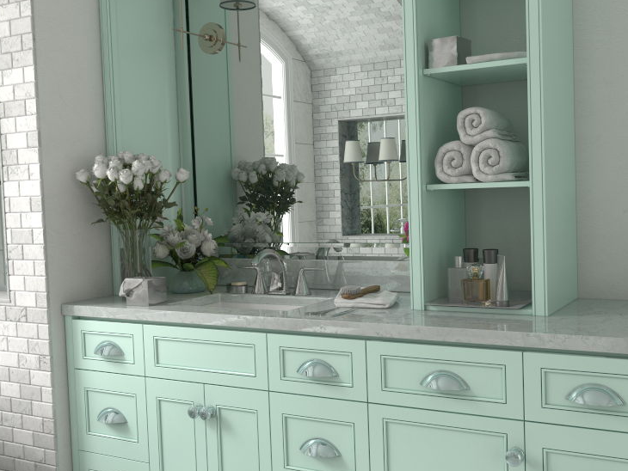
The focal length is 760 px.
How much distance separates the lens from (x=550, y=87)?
2.52 metres

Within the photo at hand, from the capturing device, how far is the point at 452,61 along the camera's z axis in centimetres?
266

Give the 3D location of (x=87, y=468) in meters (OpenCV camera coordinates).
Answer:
(-0.96, 0.99, 3.30)

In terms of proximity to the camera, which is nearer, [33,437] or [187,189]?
[33,437]

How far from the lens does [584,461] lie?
7.17 ft

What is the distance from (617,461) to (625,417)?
14cm

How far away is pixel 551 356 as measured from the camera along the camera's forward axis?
2.21 metres

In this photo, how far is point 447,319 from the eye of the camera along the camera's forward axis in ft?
8.29

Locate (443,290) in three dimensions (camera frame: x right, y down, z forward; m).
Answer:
(0.49, 0.21, 2.88)

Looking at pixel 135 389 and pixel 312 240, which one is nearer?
pixel 135 389

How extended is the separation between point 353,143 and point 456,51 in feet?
2.62

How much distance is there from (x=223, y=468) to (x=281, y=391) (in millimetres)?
433

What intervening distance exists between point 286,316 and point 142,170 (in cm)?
96

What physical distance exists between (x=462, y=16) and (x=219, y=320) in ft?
5.03

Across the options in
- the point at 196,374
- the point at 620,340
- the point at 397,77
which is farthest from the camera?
the point at 397,77

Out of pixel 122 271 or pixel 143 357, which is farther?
pixel 122 271

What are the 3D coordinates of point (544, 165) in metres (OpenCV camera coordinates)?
(0.76, -0.23, 2.47)

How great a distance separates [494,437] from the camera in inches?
91.7

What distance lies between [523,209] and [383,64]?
87 cm

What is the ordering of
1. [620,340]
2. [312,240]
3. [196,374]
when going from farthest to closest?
[312,240] > [196,374] > [620,340]

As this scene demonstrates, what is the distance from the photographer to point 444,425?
2.41 meters

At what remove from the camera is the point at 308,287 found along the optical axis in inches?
130

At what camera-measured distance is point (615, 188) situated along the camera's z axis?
2761 mm
